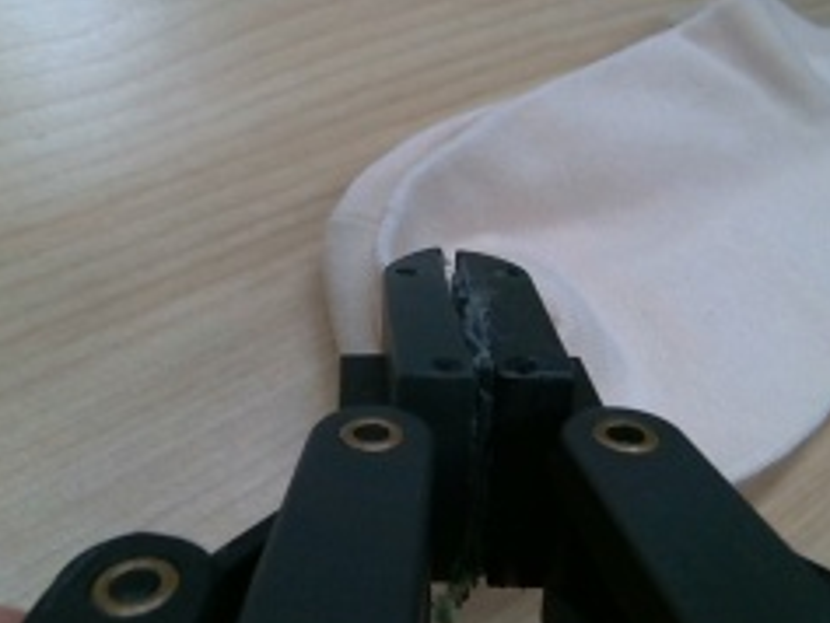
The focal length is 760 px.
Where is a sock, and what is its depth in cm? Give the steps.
Location: (719, 236)
Edge pixels: (554, 82), (818, 422)
Size in the image = √((818 − 554)² + (422 − 82)²) = 430 px
Real size ≈ 8.5 cm
Distance from the camera = focal length × real size / size in the image = 760 × 8.5 / 430 = 15.0 cm
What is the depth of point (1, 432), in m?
0.113
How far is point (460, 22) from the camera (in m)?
0.194
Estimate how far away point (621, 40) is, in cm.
20.2
